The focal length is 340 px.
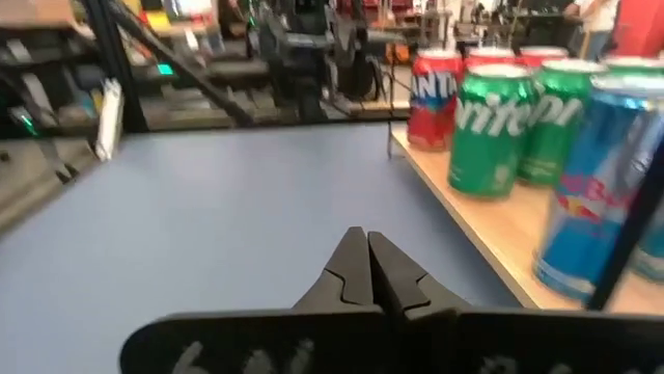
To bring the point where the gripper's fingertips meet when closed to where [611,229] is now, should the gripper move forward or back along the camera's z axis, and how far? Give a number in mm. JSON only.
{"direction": "forward", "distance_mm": 87}

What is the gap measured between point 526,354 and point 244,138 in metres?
0.67

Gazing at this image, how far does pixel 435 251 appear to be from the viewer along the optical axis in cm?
34.8

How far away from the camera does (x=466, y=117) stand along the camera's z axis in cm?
30.7

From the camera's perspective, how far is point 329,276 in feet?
0.24

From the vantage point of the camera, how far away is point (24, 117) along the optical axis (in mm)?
639

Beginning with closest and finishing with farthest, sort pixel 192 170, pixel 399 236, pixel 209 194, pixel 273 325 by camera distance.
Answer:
1. pixel 273 325
2. pixel 399 236
3. pixel 209 194
4. pixel 192 170

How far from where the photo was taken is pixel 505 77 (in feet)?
0.94

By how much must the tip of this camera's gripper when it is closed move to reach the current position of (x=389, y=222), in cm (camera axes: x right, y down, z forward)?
(5.5, 2.2, 28.8)

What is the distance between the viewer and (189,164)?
0.56m

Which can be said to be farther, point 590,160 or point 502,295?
point 502,295

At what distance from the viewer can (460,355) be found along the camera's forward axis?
0.139ft

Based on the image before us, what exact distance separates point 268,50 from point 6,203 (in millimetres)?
407

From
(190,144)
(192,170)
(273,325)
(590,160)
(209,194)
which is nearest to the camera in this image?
(273,325)

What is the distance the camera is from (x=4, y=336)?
266 mm

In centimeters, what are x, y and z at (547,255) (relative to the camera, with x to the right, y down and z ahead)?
(14.7, 4.6, 23.0)

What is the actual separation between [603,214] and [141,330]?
9.48 inches

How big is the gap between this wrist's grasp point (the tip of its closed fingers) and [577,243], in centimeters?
17.6

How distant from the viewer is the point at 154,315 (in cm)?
28.1

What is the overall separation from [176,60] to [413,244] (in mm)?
552

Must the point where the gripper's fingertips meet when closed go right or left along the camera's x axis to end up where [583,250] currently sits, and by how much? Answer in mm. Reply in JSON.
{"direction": "right", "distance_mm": 146}

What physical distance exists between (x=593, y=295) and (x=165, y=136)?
0.72 metres

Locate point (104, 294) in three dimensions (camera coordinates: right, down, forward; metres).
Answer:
(-0.210, 0.097, 0.304)

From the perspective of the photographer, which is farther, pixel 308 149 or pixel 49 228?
pixel 308 149

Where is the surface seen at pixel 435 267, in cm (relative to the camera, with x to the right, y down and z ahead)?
(9.9, 7.7, 32.7)

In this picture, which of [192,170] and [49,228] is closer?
[49,228]

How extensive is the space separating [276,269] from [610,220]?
26.4 centimetres
